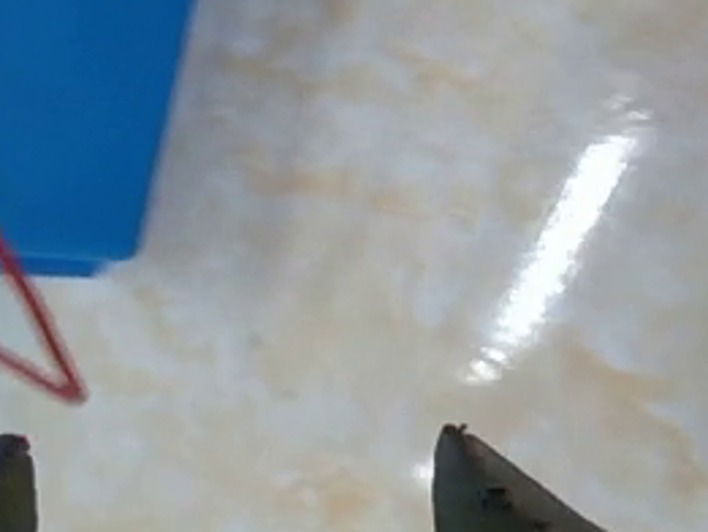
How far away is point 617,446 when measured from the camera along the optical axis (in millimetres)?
268

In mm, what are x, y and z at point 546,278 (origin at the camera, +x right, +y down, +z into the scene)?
(50, 3, 284)

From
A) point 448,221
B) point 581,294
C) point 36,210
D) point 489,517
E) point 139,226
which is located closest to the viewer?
point 489,517

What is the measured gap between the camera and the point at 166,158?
389 mm

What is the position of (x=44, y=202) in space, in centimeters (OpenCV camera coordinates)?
(-10.6, -2.2, 35.7)

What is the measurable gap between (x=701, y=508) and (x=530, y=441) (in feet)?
0.155

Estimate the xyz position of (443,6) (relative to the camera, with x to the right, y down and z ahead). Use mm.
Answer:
(25, -74, 313)

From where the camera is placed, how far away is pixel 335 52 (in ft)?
1.113

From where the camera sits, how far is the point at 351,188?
1.083ft

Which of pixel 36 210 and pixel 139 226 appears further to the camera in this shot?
pixel 139 226

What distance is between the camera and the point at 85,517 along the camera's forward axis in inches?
16.08

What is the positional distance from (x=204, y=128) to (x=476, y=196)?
11.9 cm

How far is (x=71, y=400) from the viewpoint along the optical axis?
419mm

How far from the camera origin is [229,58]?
37.1 centimetres

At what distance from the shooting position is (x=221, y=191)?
36.9cm

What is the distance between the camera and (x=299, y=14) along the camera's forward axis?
0.350 meters

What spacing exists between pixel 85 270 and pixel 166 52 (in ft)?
0.289

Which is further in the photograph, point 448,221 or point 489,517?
point 448,221

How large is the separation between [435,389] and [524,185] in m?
0.062

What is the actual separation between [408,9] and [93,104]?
0.376 ft

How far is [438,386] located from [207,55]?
152mm

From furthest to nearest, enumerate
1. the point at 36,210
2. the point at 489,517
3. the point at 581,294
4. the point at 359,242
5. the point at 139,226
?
the point at 139,226 → the point at 36,210 → the point at 359,242 → the point at 581,294 → the point at 489,517
